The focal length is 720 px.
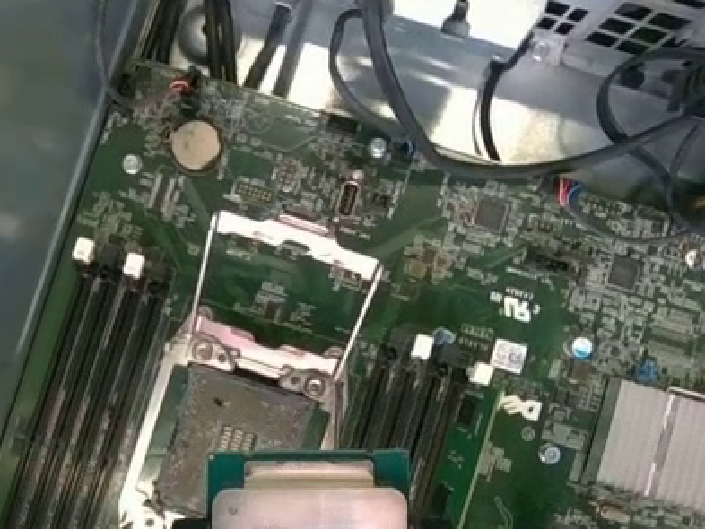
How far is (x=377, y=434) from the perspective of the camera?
28.3 centimetres

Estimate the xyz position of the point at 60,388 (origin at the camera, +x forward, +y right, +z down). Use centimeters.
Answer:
(27.4, -11.7, 5.0)

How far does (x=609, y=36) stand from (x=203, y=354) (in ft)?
0.689

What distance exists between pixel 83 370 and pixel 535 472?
18.4cm

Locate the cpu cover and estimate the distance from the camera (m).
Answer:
(302, 239), 0.241 m

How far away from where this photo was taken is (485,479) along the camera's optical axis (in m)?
0.289

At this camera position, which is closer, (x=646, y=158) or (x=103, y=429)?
(x=103, y=429)

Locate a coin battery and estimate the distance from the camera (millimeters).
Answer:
(194, 147), 282 millimeters

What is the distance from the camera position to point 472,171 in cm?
28.8

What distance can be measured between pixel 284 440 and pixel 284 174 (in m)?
0.106

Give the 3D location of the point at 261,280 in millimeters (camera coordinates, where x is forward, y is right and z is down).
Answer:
(286, -37, 7)

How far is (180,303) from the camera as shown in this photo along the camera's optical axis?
282 millimetres

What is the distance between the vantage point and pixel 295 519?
15.4cm

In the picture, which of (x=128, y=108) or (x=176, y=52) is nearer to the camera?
(x=128, y=108)

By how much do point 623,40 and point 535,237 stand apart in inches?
3.50

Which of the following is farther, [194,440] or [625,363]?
[625,363]

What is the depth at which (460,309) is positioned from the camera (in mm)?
293

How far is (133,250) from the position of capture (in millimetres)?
282

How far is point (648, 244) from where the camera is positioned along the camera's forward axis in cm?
29.8
